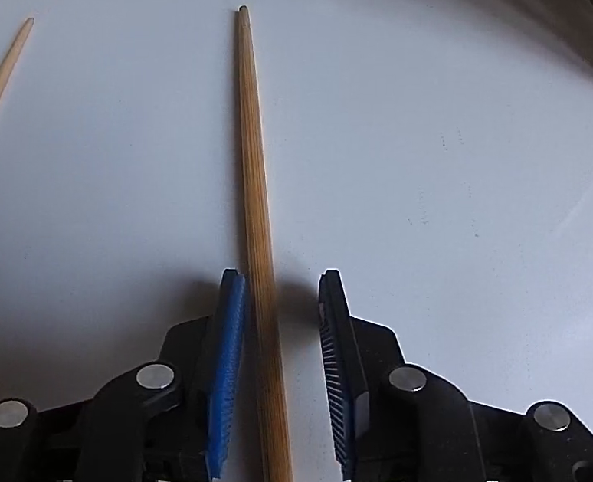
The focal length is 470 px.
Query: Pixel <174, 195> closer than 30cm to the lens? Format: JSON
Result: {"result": true}
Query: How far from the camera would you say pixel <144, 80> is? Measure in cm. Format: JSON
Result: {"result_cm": 17.7}
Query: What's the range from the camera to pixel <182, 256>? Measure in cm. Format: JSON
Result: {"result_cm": 13.8}
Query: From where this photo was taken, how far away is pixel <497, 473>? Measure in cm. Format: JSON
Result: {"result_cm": 6.9}
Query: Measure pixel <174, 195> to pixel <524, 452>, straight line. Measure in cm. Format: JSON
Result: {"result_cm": 12.3}
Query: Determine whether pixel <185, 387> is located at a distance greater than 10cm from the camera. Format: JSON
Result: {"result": false}
